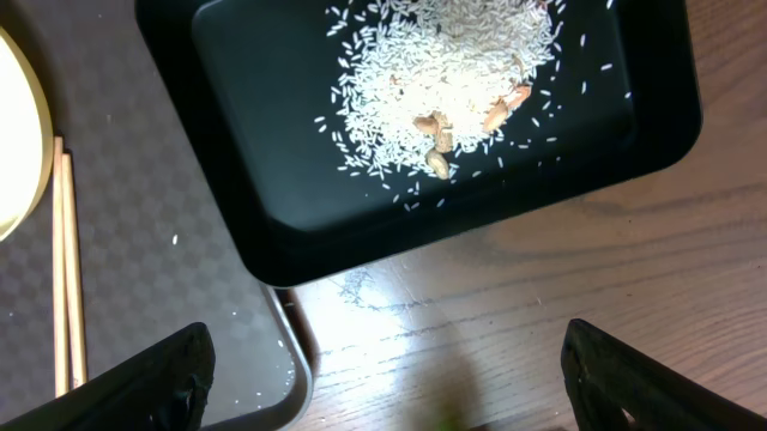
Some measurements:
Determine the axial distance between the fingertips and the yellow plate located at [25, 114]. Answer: 17.1 centimeters
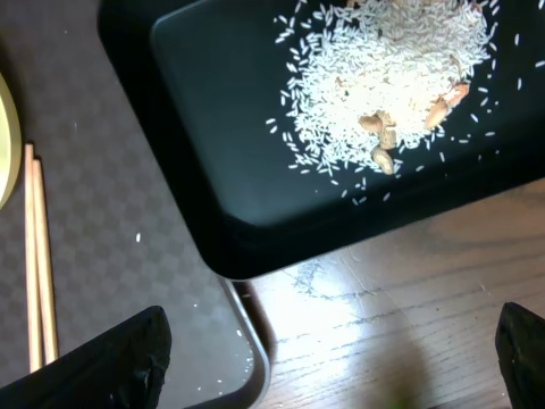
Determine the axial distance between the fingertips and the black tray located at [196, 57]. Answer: 18.8 centimeters
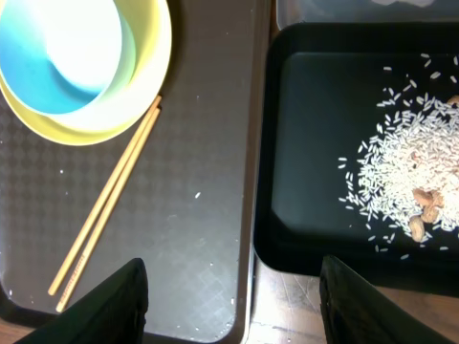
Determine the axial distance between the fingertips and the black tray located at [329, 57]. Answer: 19.8 centimeters
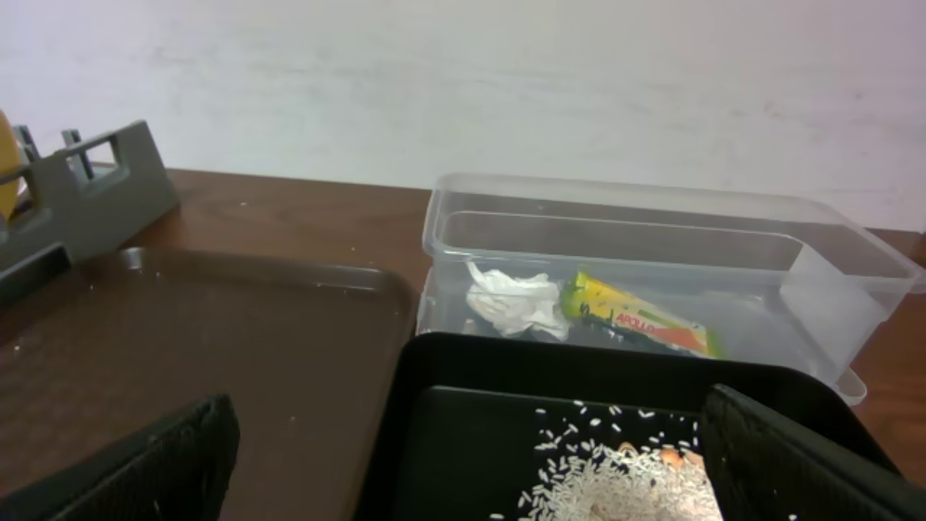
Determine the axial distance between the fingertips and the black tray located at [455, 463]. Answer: 12.6 centimeters
